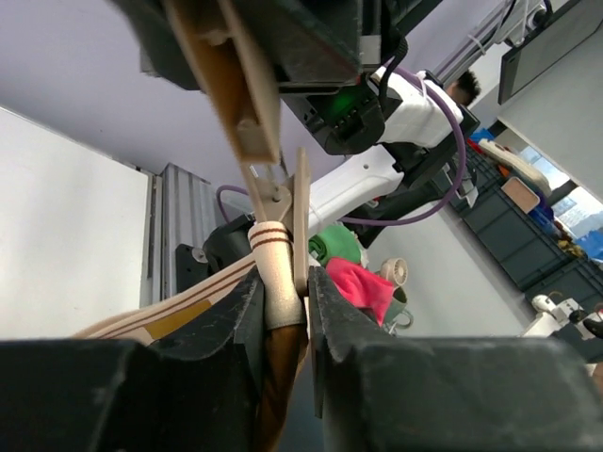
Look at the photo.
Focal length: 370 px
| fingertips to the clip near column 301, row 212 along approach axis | 9 millimeters |
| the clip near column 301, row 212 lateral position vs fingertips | 5 millimeters to the right |
